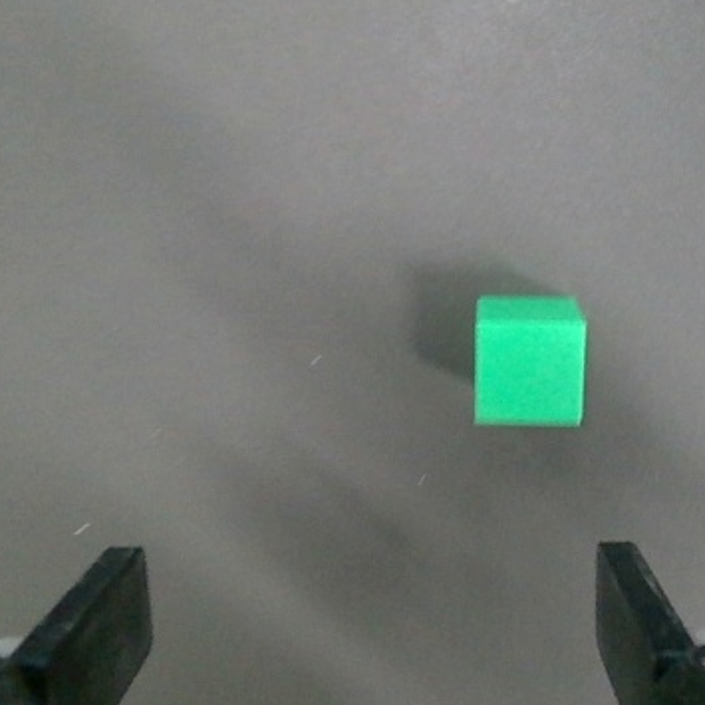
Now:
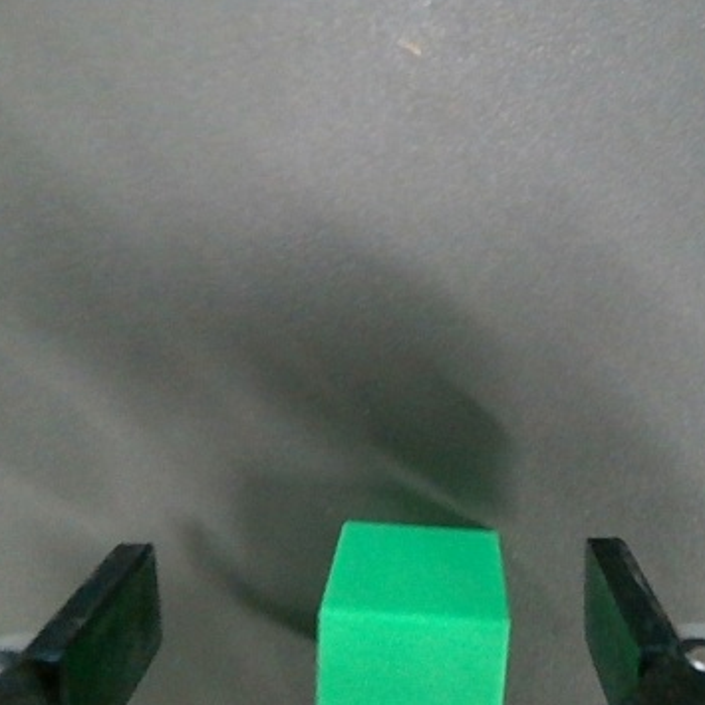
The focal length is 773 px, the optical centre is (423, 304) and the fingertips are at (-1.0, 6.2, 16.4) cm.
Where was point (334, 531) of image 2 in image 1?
[472, 305]
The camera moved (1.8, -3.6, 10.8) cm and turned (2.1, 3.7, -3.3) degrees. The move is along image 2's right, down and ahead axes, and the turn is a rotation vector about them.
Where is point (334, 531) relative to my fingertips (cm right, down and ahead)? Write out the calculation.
In image 1: (472, 305)
Lens distortion: small
Without the rotation = (472, 305) rotated by (-2.1, -3.7, 3.3) degrees = (421, 335)
Disparity in y = 335 - 531 = -196 px
Pixels from centre = 335 - 304 = 31 px
Depth = (focal length * move down - pixels from centre * move ahead) / disparity = (773 * (-3.6) - 31 * 10.8) / (-196) = (-2782.8 - 334.8) / (-196) = -3117.6 / (-196) = 15.9 cm
Right of the camera = (x - centre x) * depth / focal length = (334 - 423) * 15.9 / 773 = -1.8 cm
Down from the camera = (y - centre y) * depth / focal length = (531 - 304) * 15.9 / 773 = 4.7 cm
Offset = (right, down, depth) - fingertips = (-1.8, 4.7, 15.9) - (-1.0, 6.2, 16.4) = (-0.8, -1.5, -0.5) cm
Between the fingers? maybe
